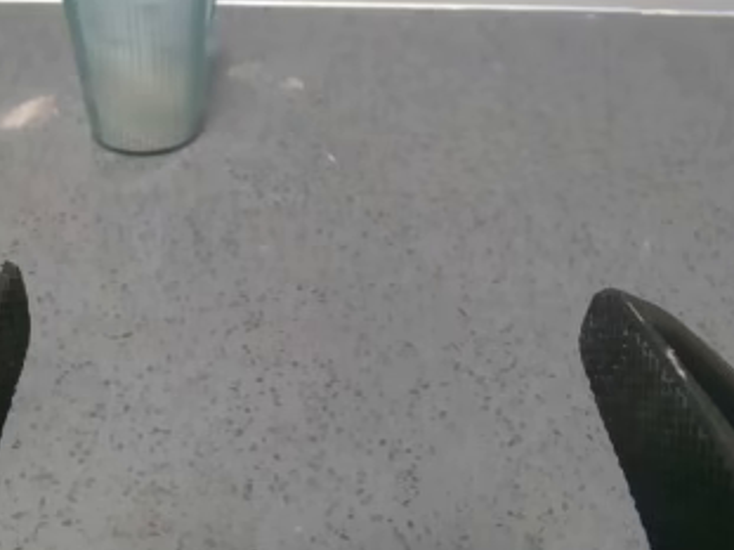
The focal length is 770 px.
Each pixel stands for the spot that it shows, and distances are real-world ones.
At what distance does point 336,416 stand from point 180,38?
9.16 inches

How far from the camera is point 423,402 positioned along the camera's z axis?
0.343 m

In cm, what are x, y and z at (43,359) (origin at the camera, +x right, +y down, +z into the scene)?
(-14.8, 3.8, 33.2)

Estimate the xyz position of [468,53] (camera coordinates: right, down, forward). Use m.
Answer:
(0.073, -0.165, 0.608)

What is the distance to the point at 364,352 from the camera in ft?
1.185

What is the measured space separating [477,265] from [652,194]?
0.443ft

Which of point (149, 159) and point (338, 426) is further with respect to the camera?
point (149, 159)

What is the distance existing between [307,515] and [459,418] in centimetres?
8.3

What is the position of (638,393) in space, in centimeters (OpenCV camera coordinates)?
(3.7, 1.7, 11.2)

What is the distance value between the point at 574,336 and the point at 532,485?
94 mm

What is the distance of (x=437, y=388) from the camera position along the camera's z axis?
352 millimetres

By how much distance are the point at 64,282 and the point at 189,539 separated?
161 mm

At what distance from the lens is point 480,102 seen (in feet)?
1.815

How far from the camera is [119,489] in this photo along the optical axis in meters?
0.288

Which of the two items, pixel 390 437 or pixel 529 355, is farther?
pixel 529 355

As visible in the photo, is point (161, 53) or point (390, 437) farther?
point (161, 53)

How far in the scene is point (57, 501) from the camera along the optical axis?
0.279 meters

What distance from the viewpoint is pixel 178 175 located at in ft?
1.481

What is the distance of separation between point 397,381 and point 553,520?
0.287 ft

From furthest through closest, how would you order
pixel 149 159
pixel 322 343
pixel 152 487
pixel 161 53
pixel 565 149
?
pixel 565 149
pixel 149 159
pixel 161 53
pixel 322 343
pixel 152 487

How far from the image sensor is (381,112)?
0.530m

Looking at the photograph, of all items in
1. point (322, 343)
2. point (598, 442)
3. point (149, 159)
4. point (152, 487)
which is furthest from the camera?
point (149, 159)

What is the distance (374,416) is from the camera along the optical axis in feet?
1.093
